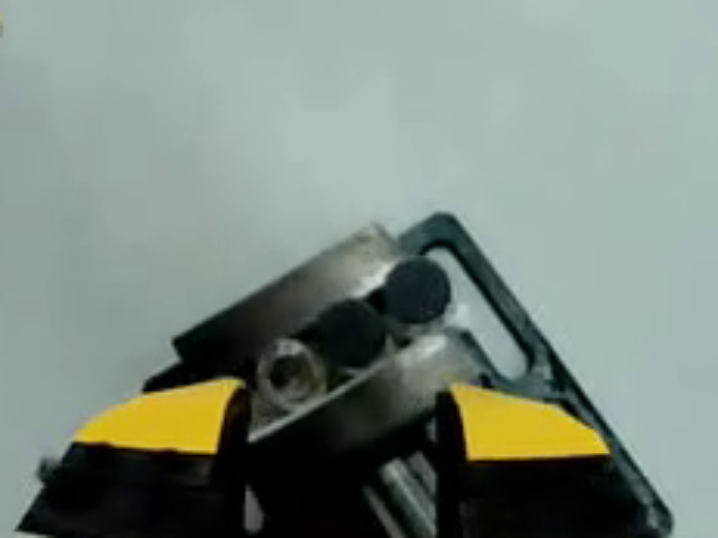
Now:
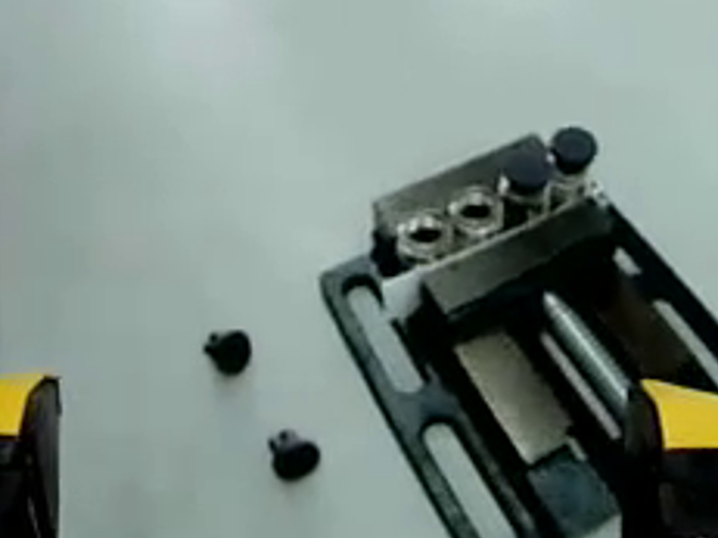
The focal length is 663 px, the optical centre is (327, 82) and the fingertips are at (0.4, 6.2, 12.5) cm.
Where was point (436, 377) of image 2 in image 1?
[283, 528]
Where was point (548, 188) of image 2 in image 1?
[394, 335]
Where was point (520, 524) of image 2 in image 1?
out of view
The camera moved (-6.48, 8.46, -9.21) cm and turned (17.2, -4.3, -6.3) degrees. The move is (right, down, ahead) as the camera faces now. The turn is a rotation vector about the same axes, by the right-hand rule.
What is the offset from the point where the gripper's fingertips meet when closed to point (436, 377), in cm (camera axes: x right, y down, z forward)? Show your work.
Same point in image 1: (283, 528)
Lens distortion: too large to triangulate
Depth ≈ 23.6 cm
Right of the camera ≈ 4.2 cm
Down from the camera ≈ 11.4 cm
Offset = (right, down, depth) - fingertips = (4.2, 11.4, 23.6) - (0.4, 6.2, 12.5) = (3.8, 5.2, 11.1) cm
Between the fingers? no
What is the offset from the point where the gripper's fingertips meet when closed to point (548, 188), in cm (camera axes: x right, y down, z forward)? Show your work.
Same point in image 1: (394, 335)
Lens distortion: large, but it mostly cancels out here
With the camera's turn undone = (394, 335) rotated by (-17.2, 4.3, 6.3) degrees = (416, 616)
Disparity in y = 616 - 188 = 428 px
Pixels from centre = 616 - 82 = 534 px
Depth = (focal length × move down - pixels from centre × move ahead) / disparity = (663 × 8.46 - 534 × (-9.21)) / 428 = (5608.98 - (-4918.14)) / 428 = 10527.12 / 428 = 24.6 cm
Right of the camera ≈ 8.6 cm
Down from the camera ≈ 4.1 cm
Offset = (right, down, depth) - fingertips = (8.6, 4.1, 24.6) - (0.4, 6.2, 12.5) = (8.2, -2.1, 12.1) cm
Between the fingers? no
